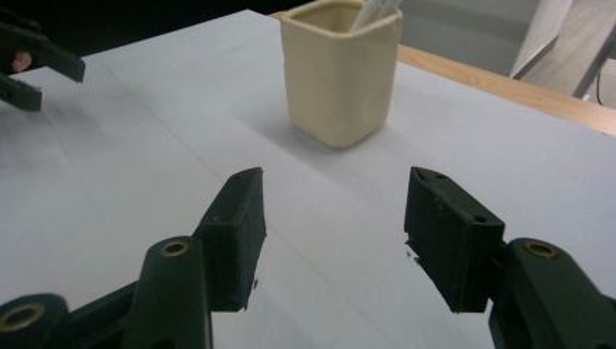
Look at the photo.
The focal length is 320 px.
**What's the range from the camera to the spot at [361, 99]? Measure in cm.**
26.1 centimeters

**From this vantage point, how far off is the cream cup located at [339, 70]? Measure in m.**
0.235 meters

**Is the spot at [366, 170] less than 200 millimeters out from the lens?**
No

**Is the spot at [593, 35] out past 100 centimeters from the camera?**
Yes

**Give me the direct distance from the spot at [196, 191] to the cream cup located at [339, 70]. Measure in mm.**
151 millimeters

